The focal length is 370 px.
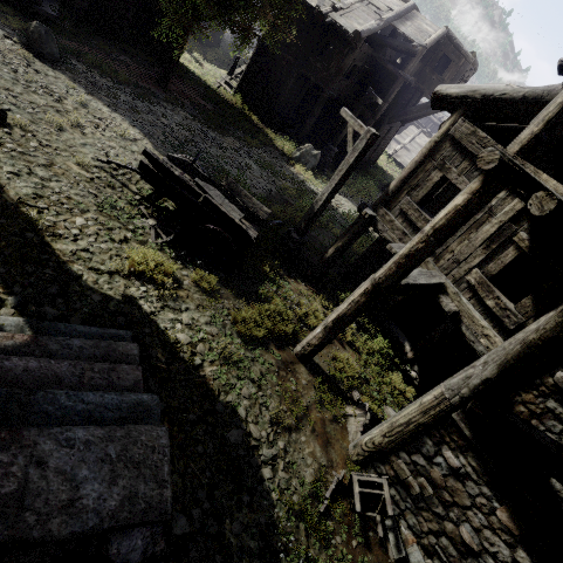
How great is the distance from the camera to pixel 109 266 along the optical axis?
6786mm

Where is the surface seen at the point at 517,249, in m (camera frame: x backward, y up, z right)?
(-7.38, 0.64, 4.71)

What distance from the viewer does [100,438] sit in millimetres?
3394

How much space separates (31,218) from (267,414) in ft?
17.5

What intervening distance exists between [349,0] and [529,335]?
2268cm

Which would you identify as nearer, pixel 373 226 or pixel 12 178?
pixel 12 178

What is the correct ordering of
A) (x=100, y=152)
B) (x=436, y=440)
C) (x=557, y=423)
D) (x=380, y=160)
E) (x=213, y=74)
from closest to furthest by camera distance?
(x=557, y=423)
(x=436, y=440)
(x=100, y=152)
(x=213, y=74)
(x=380, y=160)

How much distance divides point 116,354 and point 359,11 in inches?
891

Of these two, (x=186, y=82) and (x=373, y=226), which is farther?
(x=186, y=82)

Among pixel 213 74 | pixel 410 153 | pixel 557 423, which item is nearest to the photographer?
pixel 557 423

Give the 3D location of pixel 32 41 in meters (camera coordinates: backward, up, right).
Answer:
(-11.72, 7.63, -7.91)

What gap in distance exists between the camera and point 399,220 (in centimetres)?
934

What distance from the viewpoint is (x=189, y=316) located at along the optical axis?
281 inches

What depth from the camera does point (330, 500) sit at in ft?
19.1

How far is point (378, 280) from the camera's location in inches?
267

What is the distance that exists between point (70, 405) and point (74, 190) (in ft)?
18.7

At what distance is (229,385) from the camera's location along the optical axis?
21.4 feet

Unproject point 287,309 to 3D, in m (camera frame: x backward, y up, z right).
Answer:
(-9.38, -0.69, 0.15)

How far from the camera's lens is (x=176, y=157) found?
9.52m

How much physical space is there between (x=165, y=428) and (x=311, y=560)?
121 inches

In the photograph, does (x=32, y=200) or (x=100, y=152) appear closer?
(x=32, y=200)

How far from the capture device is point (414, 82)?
22440mm

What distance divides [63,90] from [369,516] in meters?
13.4
